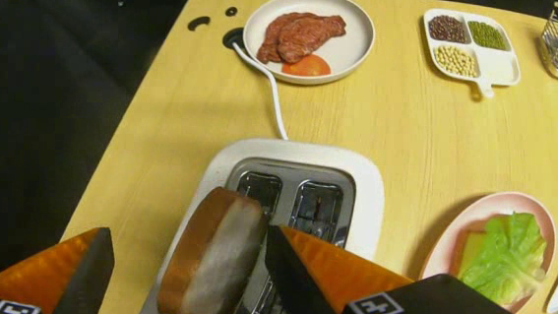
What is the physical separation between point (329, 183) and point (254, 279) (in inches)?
3.10

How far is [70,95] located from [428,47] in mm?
772

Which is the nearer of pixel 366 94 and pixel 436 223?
pixel 436 223

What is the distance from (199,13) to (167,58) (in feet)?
0.474

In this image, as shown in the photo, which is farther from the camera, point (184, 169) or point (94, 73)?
point (94, 73)

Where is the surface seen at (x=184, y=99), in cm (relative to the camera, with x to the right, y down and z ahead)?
(-14.0, -9.7, 45.9)

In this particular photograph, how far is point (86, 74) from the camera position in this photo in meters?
0.678

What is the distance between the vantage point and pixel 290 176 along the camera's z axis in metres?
0.206

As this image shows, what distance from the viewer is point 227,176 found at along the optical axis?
21.0cm

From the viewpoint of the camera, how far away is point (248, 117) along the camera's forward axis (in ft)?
1.413

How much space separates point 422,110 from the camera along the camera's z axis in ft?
1.315

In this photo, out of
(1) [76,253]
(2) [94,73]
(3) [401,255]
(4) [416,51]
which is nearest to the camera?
(1) [76,253]

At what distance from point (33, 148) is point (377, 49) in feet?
2.385

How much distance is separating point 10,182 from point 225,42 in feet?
1.870

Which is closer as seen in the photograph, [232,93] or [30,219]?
[232,93]

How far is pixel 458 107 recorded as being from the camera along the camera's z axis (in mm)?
393

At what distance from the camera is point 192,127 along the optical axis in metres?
0.434

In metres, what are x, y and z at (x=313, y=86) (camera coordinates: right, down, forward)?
(0.051, -0.110, 0.442)

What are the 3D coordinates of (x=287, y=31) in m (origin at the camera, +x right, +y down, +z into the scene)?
(0.021, -0.215, 0.456)

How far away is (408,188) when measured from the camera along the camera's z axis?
359 mm

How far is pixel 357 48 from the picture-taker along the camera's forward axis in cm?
45.3

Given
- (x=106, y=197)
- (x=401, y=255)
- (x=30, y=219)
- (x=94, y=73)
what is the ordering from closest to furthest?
(x=401, y=255) < (x=106, y=197) < (x=30, y=219) < (x=94, y=73)

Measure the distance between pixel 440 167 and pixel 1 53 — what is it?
80.7 cm
